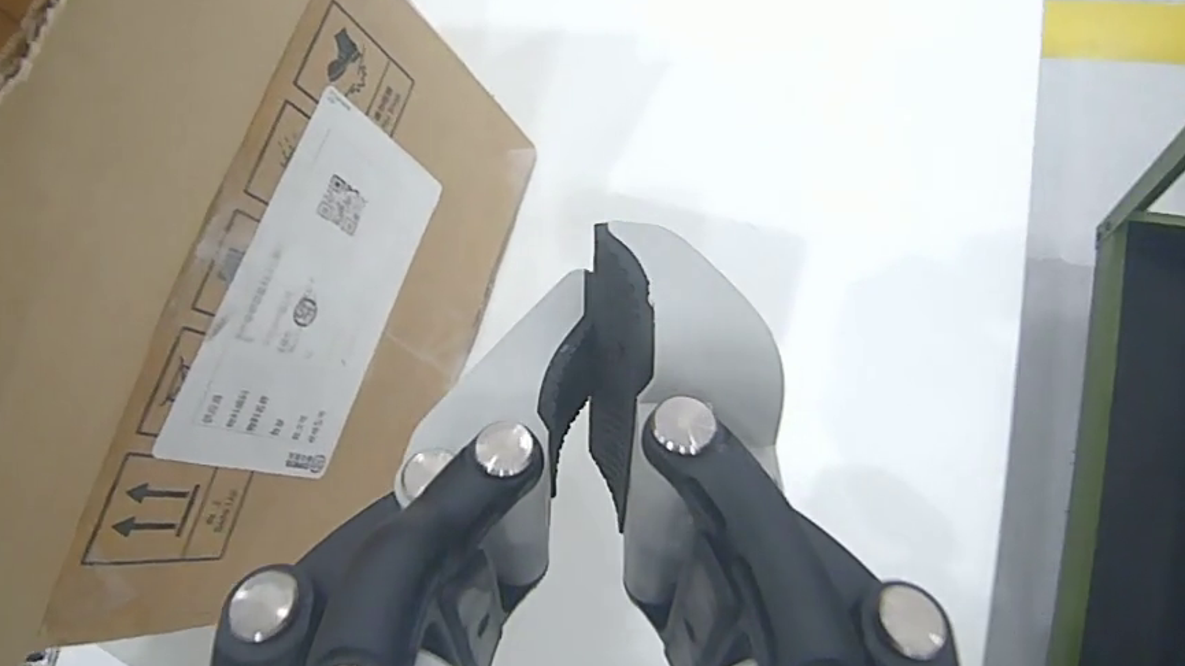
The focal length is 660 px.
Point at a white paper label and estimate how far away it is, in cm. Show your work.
Pixel: (270, 388)
Endpoints: (234, 467), (391, 138)
Span in the image = √((391 − 234)² + (467 − 138)²) = 365 px
Real span ≈ 12.4 cm
Depth = focal length × real span ÷ span in the image = 660 × 12.4 ÷ 365 = 22.4 cm
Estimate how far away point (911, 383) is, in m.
0.26
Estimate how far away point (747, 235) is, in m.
0.30
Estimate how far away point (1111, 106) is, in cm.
80.7
